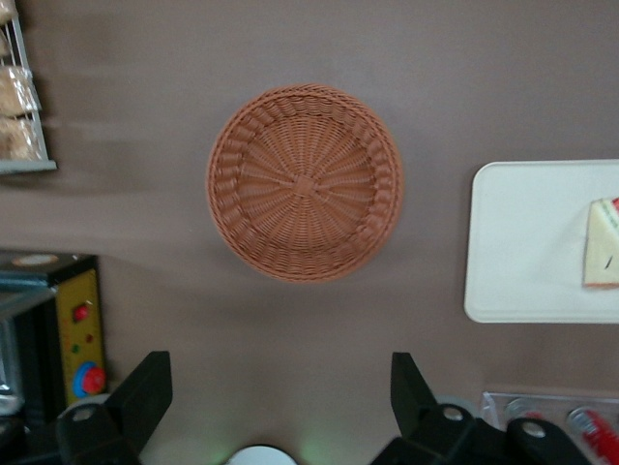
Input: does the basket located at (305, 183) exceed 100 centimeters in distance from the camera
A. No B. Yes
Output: A.
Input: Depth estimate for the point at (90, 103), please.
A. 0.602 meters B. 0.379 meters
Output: A.
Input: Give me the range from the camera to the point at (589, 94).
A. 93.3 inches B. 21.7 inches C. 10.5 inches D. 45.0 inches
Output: B.
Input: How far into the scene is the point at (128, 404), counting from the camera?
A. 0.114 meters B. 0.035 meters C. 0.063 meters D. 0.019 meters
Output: A.
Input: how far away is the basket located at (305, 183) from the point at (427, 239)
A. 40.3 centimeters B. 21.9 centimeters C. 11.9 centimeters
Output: B.
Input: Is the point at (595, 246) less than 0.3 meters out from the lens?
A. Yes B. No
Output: B.
